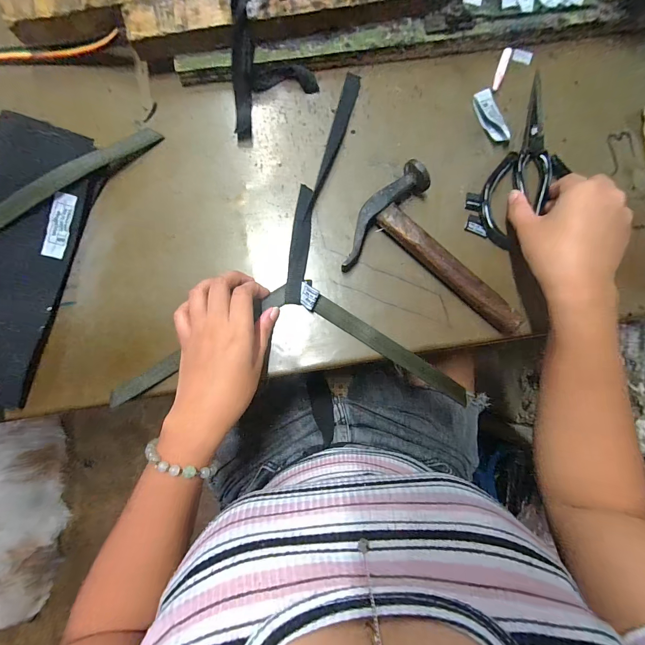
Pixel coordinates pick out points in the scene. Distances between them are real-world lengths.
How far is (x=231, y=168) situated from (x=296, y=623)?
36.8cm

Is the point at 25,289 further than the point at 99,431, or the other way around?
the point at 99,431

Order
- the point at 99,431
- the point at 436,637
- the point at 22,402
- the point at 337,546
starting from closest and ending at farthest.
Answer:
the point at 436,637
the point at 337,546
the point at 22,402
the point at 99,431

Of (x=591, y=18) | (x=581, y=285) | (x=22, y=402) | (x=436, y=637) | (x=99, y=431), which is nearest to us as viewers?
(x=436, y=637)

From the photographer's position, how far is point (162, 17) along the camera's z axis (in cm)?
30.6

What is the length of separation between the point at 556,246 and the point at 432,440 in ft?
0.95

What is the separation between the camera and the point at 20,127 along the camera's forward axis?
30.1 centimetres

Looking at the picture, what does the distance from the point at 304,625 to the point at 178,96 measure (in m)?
0.46

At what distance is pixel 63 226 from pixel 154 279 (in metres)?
0.11

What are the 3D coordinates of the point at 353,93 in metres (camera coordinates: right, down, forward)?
(0.032, -0.243, 0.343)

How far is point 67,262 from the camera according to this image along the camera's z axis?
32.2 cm

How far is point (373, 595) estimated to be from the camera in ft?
0.53

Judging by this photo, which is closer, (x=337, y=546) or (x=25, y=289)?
(x=337, y=546)

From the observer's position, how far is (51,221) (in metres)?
0.31

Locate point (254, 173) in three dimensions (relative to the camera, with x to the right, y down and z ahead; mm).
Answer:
(-71, -155, 335)

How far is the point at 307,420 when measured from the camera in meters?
0.45

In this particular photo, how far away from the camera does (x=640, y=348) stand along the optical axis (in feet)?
1.46

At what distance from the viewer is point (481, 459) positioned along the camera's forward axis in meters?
0.70

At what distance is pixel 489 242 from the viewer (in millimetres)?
330

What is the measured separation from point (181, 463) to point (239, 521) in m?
0.07

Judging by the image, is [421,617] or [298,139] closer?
[421,617]

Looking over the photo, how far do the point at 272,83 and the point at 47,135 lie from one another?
0.23 metres

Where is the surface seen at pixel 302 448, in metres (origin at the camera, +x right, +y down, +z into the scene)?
(-0.027, 0.172, 0.429)
